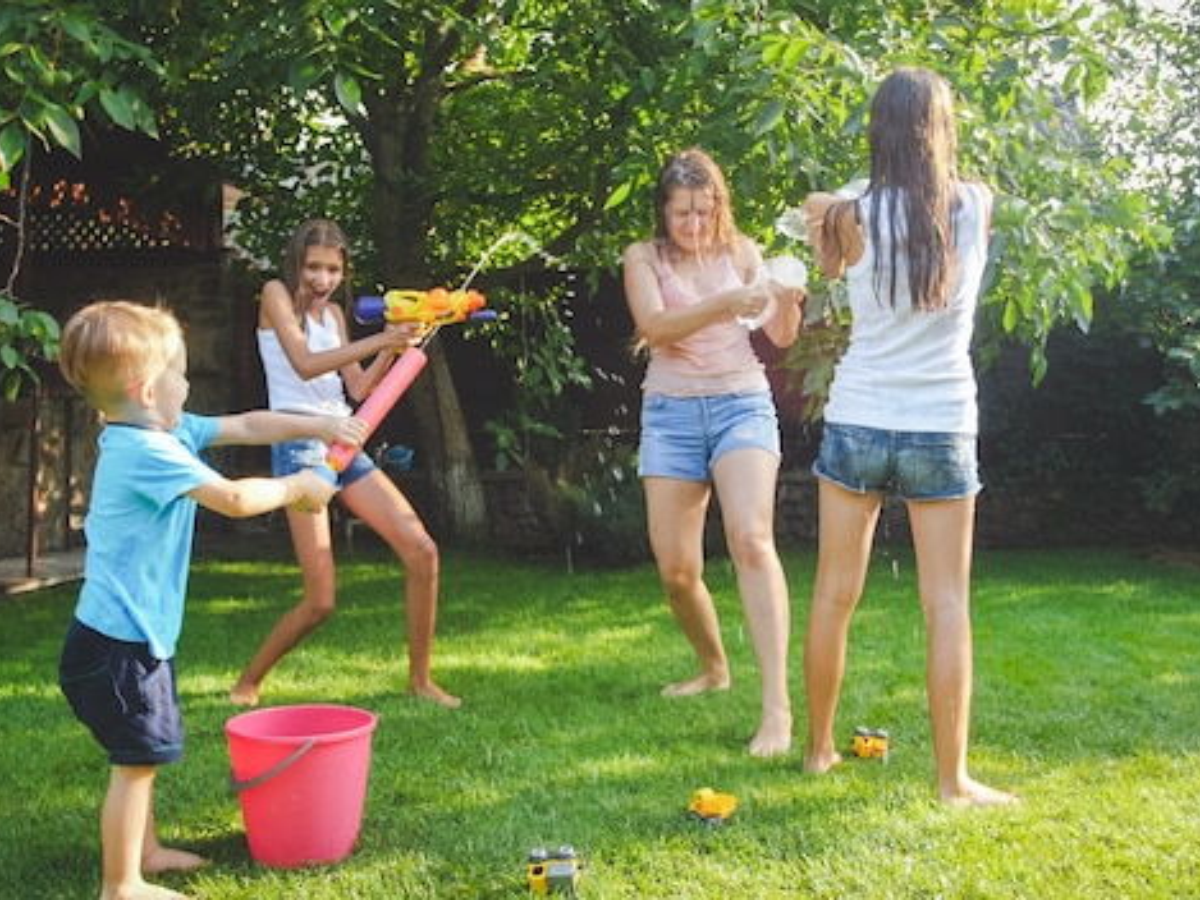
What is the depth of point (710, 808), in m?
2.635
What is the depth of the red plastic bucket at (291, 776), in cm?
243.2
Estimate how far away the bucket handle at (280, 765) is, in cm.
238.5
